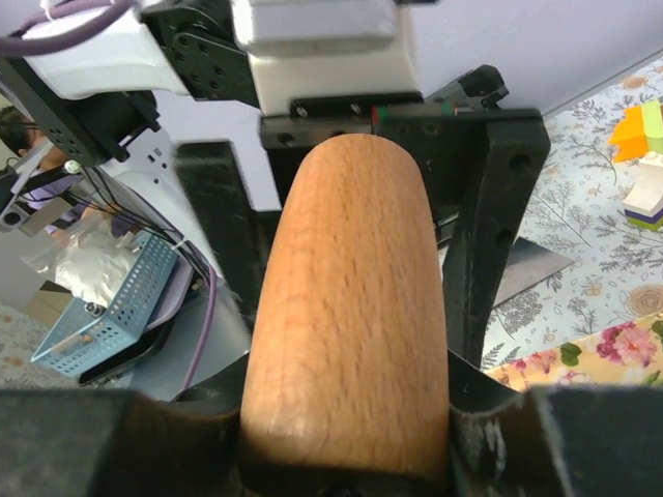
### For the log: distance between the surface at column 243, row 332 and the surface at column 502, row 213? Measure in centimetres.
63.4 centimetres

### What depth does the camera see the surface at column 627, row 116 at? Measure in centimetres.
52.8 centimetres

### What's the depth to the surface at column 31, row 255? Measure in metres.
1.022 metres

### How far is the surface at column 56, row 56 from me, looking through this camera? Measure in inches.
13.8 inches

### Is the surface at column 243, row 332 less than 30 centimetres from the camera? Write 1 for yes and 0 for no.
0

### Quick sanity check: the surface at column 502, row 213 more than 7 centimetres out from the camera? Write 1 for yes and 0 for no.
1

